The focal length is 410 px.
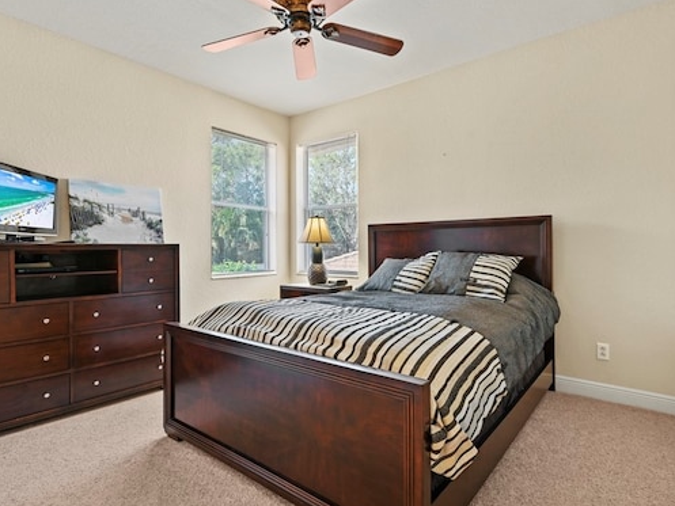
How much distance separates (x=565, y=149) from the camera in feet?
10.2

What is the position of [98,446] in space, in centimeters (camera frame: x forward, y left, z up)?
(217, 130, -105)

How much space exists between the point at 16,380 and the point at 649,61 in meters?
4.44

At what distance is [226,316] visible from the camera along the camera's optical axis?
2225mm

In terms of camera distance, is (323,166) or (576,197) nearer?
(576,197)

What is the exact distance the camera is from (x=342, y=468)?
149cm

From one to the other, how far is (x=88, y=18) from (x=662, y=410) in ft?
15.0

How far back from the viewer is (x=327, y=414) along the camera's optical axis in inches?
60.5

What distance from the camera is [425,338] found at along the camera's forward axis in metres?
1.66

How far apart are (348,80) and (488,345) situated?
2924 millimetres

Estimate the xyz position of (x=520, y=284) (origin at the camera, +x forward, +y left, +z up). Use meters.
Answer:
(2.93, -1.27, -0.22)

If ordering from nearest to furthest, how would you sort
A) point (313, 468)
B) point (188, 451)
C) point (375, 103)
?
point (313, 468) < point (188, 451) < point (375, 103)

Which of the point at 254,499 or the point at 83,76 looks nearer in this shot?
the point at 254,499

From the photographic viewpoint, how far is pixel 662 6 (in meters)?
2.80

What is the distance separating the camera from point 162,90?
11.9ft

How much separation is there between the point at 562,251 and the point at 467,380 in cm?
203

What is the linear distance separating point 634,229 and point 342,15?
7.92 ft

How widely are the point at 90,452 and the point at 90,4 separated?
2.72 meters

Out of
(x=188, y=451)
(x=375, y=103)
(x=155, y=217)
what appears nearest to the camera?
(x=188, y=451)

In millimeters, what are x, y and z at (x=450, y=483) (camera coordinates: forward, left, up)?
(1453, -395, -813)

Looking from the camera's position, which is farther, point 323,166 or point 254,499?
point 323,166

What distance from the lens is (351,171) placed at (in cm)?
445

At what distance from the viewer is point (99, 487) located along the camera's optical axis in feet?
5.87
